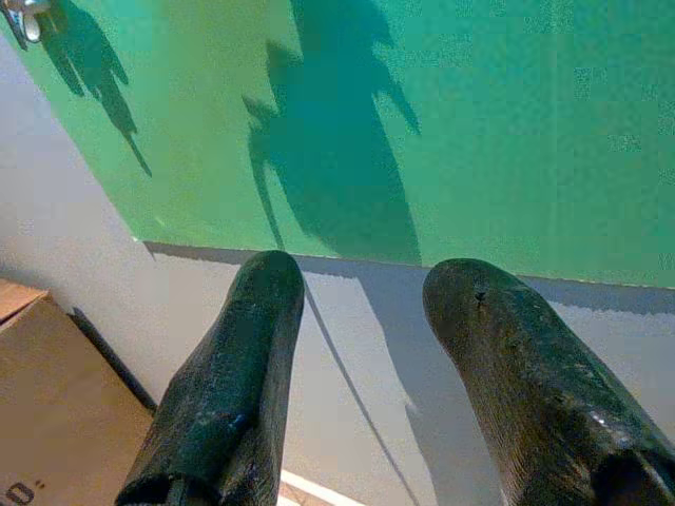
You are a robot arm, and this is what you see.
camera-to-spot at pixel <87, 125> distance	381 millimetres
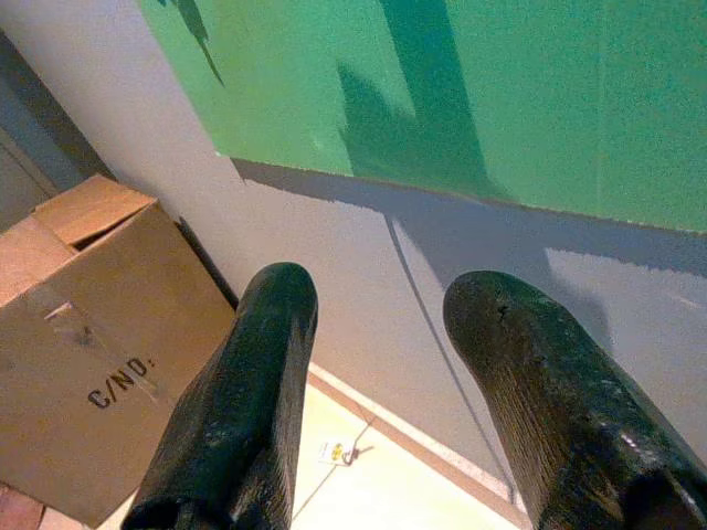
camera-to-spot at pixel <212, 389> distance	62 millimetres
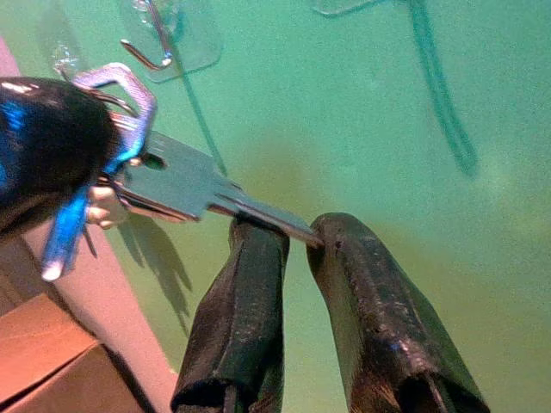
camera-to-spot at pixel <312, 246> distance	100 millimetres
